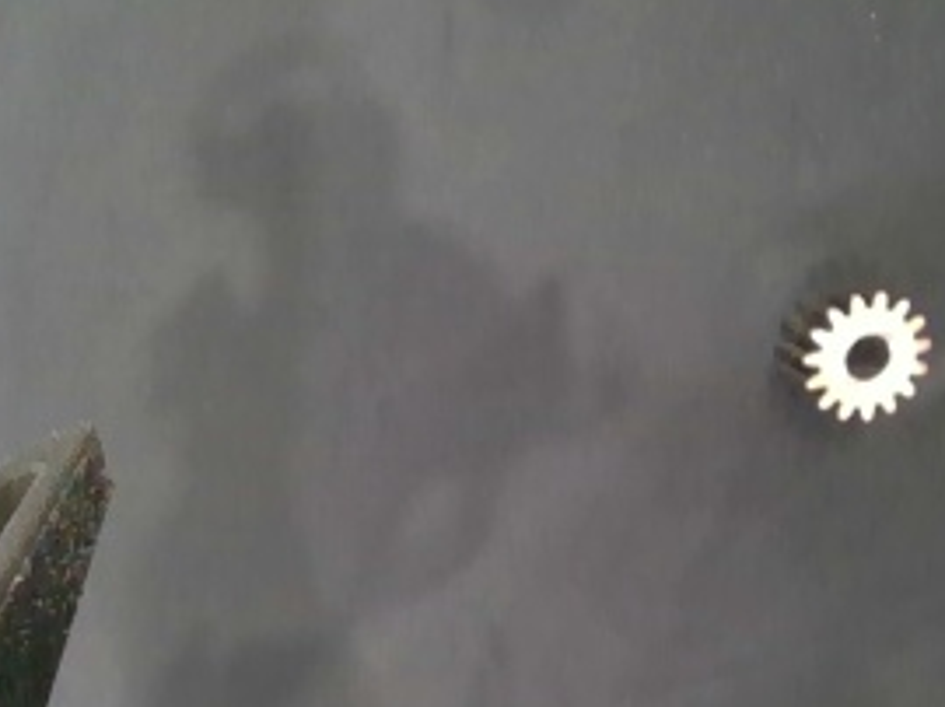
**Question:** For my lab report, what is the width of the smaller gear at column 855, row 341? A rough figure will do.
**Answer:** Approx. 4 cm

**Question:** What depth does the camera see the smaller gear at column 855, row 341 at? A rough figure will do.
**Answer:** Approx. 37 cm

